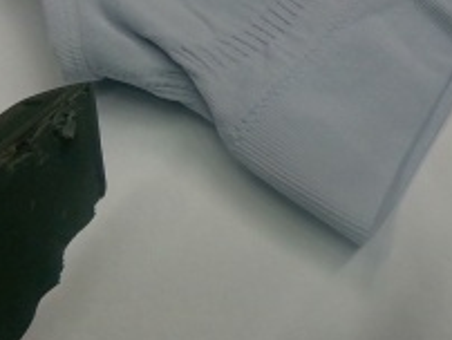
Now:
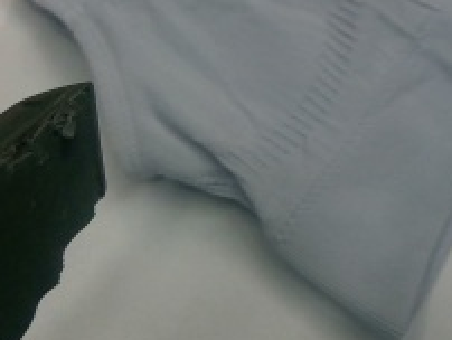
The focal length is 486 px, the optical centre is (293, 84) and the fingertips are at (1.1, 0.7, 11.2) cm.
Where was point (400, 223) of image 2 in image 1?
[366, 131]
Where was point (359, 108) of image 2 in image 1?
[325, 22]
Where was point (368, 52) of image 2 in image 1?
out of view
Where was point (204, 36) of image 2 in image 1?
out of view
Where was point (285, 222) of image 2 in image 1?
[242, 119]
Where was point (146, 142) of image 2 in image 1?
[90, 35]
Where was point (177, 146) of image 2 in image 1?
[125, 41]
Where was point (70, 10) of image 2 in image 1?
out of view
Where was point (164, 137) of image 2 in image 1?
[111, 32]
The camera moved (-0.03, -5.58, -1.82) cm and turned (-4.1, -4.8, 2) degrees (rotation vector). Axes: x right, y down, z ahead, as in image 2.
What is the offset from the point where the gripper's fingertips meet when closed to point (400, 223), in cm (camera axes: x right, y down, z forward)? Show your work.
Same point in image 1: (366, 131)
Lens distortion: small
Corrected for the turn = (366, 131) rotated by (4.1, 4.8, -2) degrees = (409, 93)
Parallax in y = 93 − 223 = -130 px
Pixels from centre = 93 − 84 = 9 px
Depth = (focal length × move down − pixels from centre × move ahead) / parallax = (486 × (-5.58) − 9 × (-1.82)) / (-130) = (-2711.88 − (-16.38)) / (-130) = -2695.5 / (-130) = 20.7 cm
Right of the camera = (x − centre x) × depth / focal length = (400 − 293) × 20.7 / 486 = 4.6 cm
Down from the camera = (y − centre y) × depth / focal length = (223 − 84) × 20.7 / 486 = 5.9 cm
From the fingertips = (right, down, depth) − fingertips = (4.6, 5.9, 20.7) − (1.1, 0.7, 11.2) = (3.5, 5.2, 9.5) cm
Would closing now pinch that exact spot? no
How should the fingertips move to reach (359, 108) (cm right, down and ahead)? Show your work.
Same point in image 1: (325, 22)
Lens distortion: small
Corrected for the turn = (325, 22) rotated by (4.1, 4.8, -2) degrees = (364, -16)
Parallax in y = -16 − 108 = -124 px
Pixels from centre = -16 − 84 = -100 px
Depth = (focal length × move down − pixels from centre × move ahead) / parallax = (486 × (-5.58) − (-100) × (-1.82)) / (-124) = (-2711.88 − 182) / (-124) = -2893.88 / (-124) = 23.3 cm
Right of the camera = (x − centre x) × depth / focal length = (359 − 293) × 23.3 / 486 = 3.2 cm
Down from the camera = (y − centre y) × depth / focal length = (108 − 84) × 23.3 / 486 = 1.2 cm
From the fingertips = (right, down, depth) − fingertips = (3.2, 1.2, 23.3) − (1.1, 0.7, 11.2) = (2.1, 0.5, 12.1) cm
Would closing now pinch that exact spot? no
